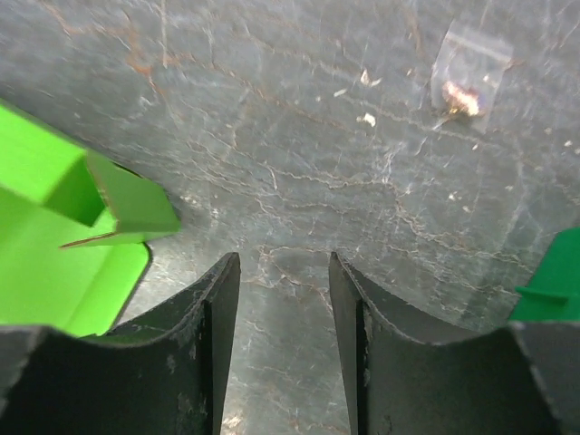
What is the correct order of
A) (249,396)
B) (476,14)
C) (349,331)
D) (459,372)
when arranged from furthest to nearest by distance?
(476,14)
(249,396)
(349,331)
(459,372)

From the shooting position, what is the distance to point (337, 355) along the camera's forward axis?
0.626 ft

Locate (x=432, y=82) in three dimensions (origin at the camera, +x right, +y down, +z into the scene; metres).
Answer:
(0.085, -0.080, 0.207)

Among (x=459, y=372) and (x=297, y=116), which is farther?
(x=297, y=116)

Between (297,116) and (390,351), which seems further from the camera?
(297,116)

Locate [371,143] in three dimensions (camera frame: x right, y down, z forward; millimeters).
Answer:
(47, -42, 202)

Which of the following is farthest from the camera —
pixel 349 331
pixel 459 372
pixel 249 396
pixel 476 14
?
pixel 476 14

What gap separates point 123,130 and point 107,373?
0.602 ft

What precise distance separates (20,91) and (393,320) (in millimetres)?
236

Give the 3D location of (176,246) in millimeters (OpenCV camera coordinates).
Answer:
(-62, 16, 195)

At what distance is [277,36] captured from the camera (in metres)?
0.21

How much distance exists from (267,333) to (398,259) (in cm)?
8.2

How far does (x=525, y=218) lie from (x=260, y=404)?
0.591 feet

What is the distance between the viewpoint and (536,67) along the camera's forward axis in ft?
0.69

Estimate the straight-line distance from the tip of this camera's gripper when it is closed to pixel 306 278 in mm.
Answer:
49

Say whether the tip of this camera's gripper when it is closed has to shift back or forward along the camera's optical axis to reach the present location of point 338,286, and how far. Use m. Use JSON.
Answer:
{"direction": "back", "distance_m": 0.027}

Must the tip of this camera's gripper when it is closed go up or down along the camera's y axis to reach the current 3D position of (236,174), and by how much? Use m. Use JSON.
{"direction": "up", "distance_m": 0.043}

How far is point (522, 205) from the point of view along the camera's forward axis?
0.659 ft

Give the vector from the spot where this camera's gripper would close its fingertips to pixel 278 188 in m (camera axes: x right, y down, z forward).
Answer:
(-0.003, -0.035, 0.050)

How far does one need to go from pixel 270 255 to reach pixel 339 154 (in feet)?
0.23

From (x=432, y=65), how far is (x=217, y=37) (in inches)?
5.03

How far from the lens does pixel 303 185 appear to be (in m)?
0.20

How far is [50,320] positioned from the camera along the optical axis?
18.8 cm

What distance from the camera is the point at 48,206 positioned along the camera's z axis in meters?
0.12

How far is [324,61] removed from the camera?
8.13 inches

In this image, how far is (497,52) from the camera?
209 millimetres

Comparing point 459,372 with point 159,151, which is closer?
point 459,372
